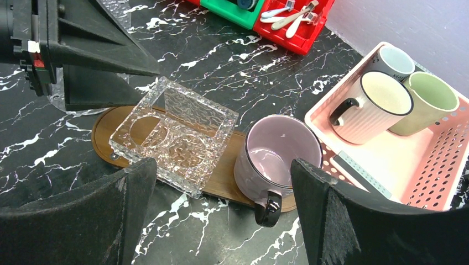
Measured from the camera, the tray seen at <220, 187> is 12.4 inches away.
By my estimate, the cream mug seen at <376, 102> is 13.9 inches from the camera.
Between the lilac mug seen at <282, 141> and the pink basket, the one closer to the camera is the lilac mug.
Side to side, the width of the cream mug seen at <376, 102> is about 3.5 inches.
